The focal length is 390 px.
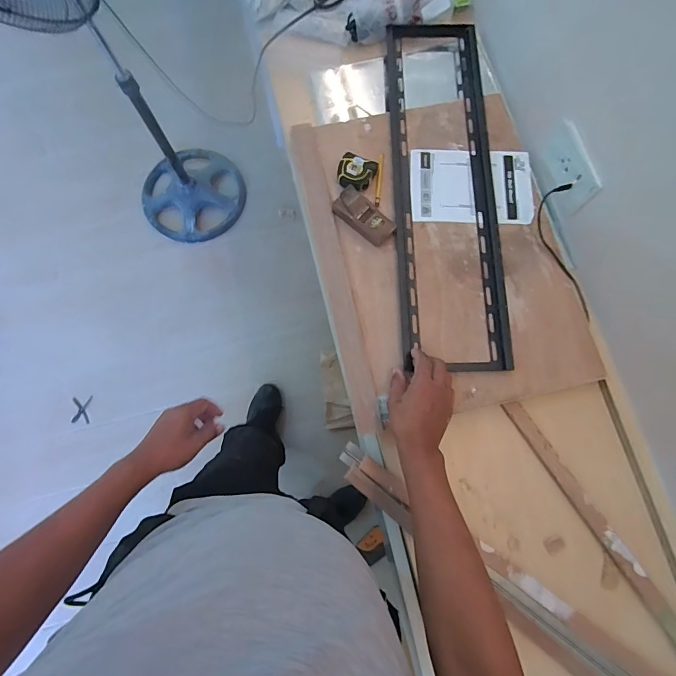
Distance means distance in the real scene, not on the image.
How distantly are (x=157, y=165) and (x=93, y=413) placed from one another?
3.223ft

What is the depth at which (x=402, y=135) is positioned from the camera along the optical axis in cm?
69.1

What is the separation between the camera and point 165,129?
1.46 meters

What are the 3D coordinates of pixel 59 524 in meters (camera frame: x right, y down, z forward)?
(-0.280, 0.188, 0.393)

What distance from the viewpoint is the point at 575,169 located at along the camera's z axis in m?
0.60

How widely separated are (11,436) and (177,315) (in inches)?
27.54

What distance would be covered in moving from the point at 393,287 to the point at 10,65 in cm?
201.4

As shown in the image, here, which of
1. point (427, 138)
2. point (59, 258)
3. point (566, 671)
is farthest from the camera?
point (59, 258)

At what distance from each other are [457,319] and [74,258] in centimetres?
155.9

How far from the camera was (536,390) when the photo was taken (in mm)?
602

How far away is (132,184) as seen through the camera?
1562 mm

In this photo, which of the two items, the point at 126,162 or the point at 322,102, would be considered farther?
the point at 126,162

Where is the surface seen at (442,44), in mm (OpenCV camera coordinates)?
(200, -561, 747)

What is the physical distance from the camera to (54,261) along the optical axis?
5.006ft

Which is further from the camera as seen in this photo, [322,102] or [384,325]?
[322,102]

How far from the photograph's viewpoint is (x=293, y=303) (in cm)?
152.2

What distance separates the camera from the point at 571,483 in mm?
583

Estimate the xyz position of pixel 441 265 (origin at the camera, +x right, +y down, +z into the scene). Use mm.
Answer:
(167, -118, 634)

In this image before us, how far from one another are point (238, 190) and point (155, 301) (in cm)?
54.7

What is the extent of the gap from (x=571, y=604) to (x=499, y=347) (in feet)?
1.25

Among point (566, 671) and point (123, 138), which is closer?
point (566, 671)

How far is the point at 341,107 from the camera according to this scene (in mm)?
705

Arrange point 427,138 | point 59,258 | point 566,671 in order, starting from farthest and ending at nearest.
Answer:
point 59,258 → point 427,138 → point 566,671
